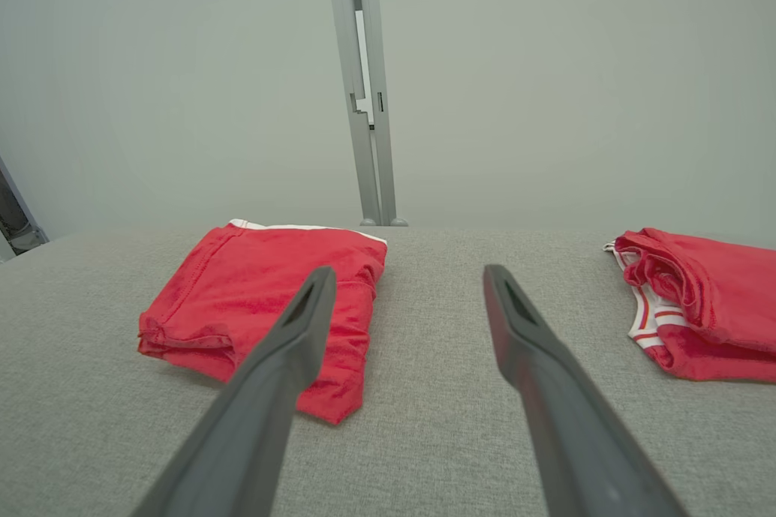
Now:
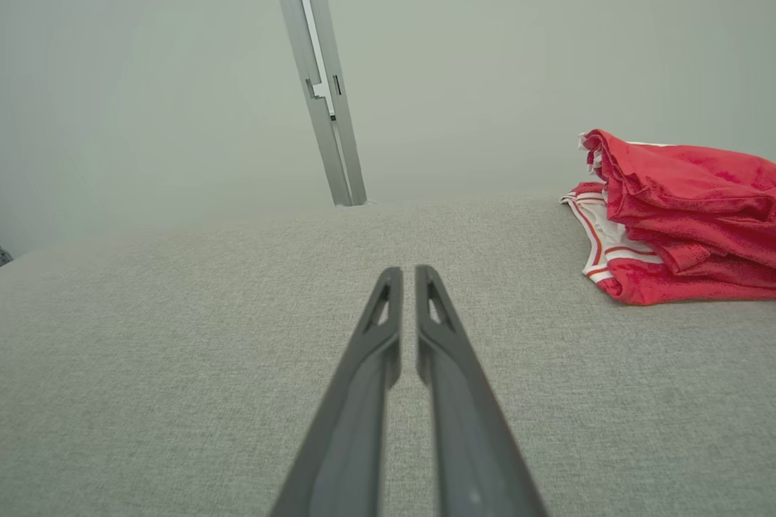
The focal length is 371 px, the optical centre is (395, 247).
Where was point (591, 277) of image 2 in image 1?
[637, 341]
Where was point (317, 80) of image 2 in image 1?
[361, 95]
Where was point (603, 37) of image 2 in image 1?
[657, 77]
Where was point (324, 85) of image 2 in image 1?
[367, 101]
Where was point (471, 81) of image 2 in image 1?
[516, 110]
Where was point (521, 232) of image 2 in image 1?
[562, 279]
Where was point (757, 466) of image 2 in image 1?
out of view
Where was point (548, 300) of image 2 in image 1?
[590, 362]
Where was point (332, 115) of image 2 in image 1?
[371, 125]
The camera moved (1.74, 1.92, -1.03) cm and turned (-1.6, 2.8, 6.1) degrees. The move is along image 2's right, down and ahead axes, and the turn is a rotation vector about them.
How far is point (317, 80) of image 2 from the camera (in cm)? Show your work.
Same point in image 1: (361, 95)
Lens distortion: small
Corrected for the turn = (361, 95) rotated by (1.6, -2.8, -6.1) degrees = (325, 87)
Disparity in x = 325 − 317 = 8 px, too small to triangulate
Estimated depth ≈ 71.1 cm
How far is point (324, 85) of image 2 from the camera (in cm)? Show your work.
Same point in image 1: (367, 101)
Lens distortion: small
Corrected for the turn = (367, 101) rotated by (1.6, -2.8, -6.1) degrees = (332, 93)
Disparity in x = 332 − 324 = 8 px, too small to triangulate
Estimated depth ≈ 71.6 cm
